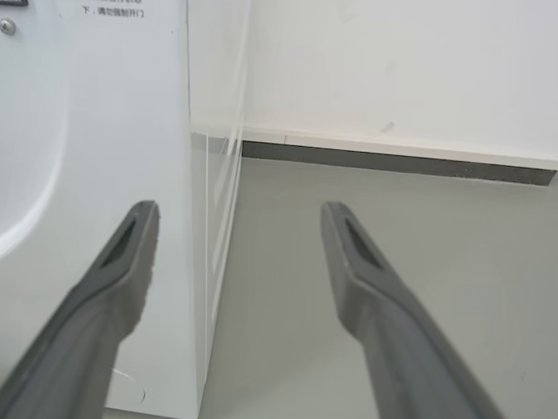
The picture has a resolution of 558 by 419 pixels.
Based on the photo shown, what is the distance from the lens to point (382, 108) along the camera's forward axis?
866 millimetres

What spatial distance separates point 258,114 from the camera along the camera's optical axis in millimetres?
891

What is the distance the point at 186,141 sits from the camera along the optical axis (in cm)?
23.2

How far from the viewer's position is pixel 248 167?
938 millimetres

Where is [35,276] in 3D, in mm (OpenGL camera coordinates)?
(-195, -54, -312)

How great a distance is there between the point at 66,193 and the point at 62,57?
0.305ft

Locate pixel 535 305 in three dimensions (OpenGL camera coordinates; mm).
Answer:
(407, -153, -699)

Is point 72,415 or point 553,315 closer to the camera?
point 72,415

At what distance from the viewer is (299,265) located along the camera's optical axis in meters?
0.72

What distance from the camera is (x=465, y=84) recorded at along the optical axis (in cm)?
82.9

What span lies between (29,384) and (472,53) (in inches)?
34.95

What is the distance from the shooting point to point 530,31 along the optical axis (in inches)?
29.99

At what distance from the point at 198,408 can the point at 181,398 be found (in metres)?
0.04

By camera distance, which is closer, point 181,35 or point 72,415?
point 72,415

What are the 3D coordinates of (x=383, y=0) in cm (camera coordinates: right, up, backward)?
(18.5, 37.2, -73.4)

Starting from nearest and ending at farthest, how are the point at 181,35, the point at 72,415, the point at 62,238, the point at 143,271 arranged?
the point at 72,415 → the point at 143,271 → the point at 181,35 → the point at 62,238

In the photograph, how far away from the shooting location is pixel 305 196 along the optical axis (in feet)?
2.85

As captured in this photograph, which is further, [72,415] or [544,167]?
[544,167]

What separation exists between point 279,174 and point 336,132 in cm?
15.4

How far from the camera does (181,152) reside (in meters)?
0.23

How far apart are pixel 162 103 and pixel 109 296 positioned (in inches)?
6.18

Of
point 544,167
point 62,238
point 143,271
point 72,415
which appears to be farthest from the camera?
point 544,167

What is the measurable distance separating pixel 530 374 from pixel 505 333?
0.07 metres
